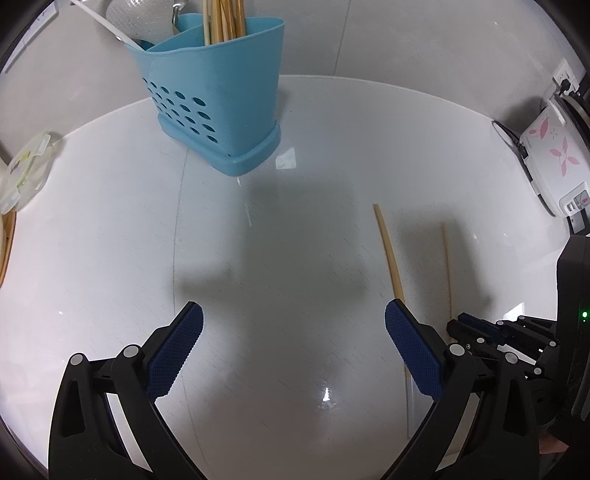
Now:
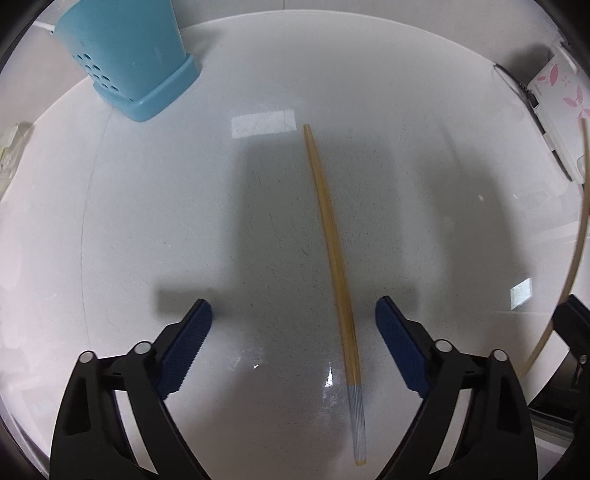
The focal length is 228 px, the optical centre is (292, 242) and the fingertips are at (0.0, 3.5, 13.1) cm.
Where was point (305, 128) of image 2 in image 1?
[374, 206]
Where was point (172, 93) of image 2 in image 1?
[262, 156]
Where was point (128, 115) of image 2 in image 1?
[216, 165]
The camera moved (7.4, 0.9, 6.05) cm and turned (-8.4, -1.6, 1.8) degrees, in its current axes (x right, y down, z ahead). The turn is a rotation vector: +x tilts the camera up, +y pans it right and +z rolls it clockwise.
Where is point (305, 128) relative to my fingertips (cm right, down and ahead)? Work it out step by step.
Same point in image 1: (374, 206)
Lens distortion: small
With the camera's turn undone = (374, 206) rotated by (8.4, 1.6, -1.8) degrees = (383, 167)
Parallax in x = 383 - 305 = 78 px
Pixels from centre = 383 - 292 = 91 px
Depth = (focal length * move right - pixels from centre * move ahead) / parallax = (228 * 7.4 - 91 * 6.05) / 78 = (1687.2 - 550.55) / 78 = 1136.65 / 78 = 14.6 cm
Right of the camera ~ 0.9 cm
Down from the camera ~ -8.0 cm
Offset = (right, down, depth) - fingertips = (0.9, -8.0, 14.6) - (0.0, 3.5, 13.1) = (0.9, -11.5, 1.5) cm
Would closing now pinch that exact spot? no
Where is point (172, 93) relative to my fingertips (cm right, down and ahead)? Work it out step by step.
Same point in image 1: (262, 156)
Lens distortion: too large to triangulate
Depth by eye ~ 14.0 cm
Right of the camera ~ -10.1 cm
Down from the camera ~ -12.4 cm
Offset = (right, down, depth) - fingertips = (-10.1, -12.4, 14.0) - (0.0, 3.5, 13.1) = (-10.1, -15.9, 0.9) cm
Would closing now pinch that exact spot? no
